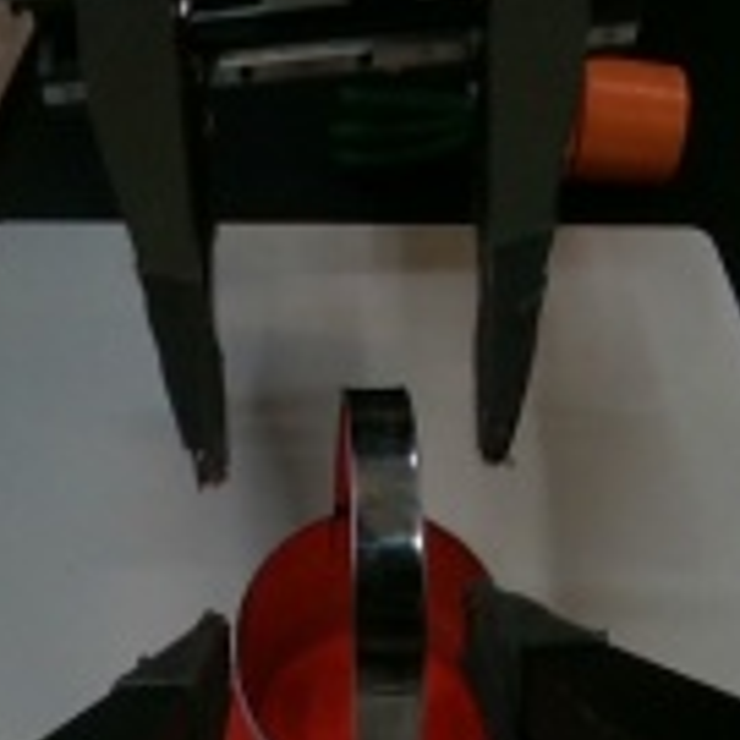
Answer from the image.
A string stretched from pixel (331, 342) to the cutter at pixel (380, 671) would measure 16 centimetres.
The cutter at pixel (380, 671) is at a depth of 13 centimetres.
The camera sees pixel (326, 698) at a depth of 18 centimetres.
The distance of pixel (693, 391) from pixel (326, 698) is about 15 centimetres.
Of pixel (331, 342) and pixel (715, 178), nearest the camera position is pixel (331, 342).
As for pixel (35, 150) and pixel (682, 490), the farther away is pixel (35, 150).
